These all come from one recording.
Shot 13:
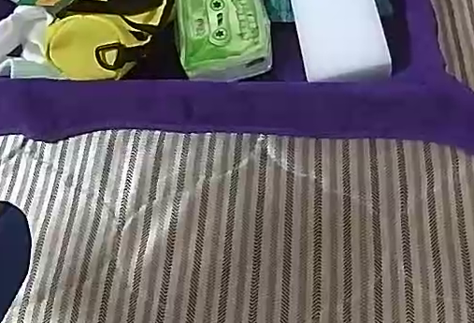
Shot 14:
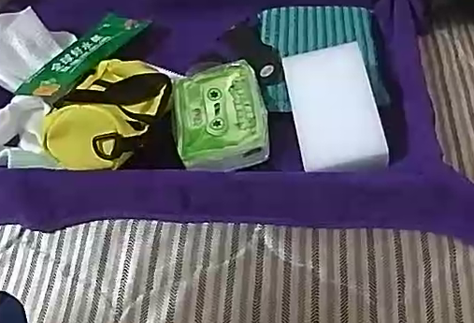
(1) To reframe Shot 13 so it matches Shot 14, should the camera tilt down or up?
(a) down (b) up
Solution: b
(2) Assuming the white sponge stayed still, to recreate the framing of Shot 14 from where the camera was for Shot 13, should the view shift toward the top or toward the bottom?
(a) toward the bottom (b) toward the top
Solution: b
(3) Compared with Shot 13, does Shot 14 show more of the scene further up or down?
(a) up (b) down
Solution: a
